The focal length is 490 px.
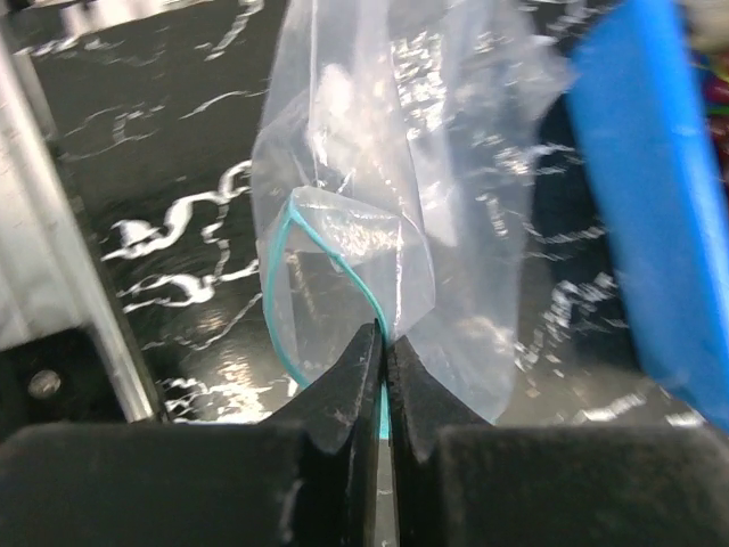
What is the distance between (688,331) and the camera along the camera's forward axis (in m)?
0.264

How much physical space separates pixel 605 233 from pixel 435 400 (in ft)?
0.988

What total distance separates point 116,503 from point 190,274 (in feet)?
0.970

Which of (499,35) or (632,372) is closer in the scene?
(499,35)

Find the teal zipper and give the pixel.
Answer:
(271, 284)

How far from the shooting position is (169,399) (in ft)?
1.035

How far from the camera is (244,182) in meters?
0.311

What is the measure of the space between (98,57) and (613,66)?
0.293 metres

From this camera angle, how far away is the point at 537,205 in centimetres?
33.5

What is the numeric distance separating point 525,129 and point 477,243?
84 mm

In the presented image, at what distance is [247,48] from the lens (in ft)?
1.004

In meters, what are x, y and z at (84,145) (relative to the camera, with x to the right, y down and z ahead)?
(-0.166, -0.076, 0.300)

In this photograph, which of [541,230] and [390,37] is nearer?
[390,37]

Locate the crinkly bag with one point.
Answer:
(419, 195)

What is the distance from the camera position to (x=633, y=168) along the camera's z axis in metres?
0.267

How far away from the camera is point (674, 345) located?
286 mm

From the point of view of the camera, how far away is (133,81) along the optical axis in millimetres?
300

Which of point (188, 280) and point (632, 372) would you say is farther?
point (632, 372)

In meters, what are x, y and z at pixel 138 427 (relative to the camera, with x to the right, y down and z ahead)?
(-0.016, 0.011, 0.035)
